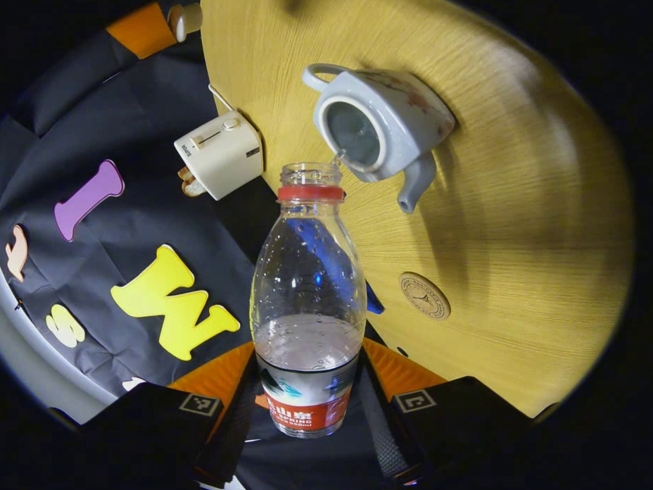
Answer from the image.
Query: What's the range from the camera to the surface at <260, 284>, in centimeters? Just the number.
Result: 9.9
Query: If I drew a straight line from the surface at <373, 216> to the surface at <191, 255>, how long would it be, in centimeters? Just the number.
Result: 46.7
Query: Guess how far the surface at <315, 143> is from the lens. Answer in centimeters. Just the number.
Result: 33.3
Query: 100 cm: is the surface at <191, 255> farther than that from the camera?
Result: no
